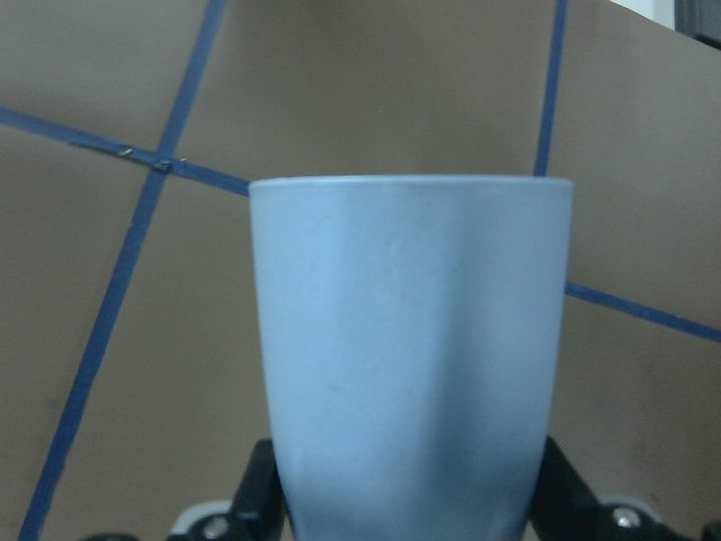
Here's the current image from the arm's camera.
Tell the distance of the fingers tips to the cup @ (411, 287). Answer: Around 8.1 centimeters to the cup.
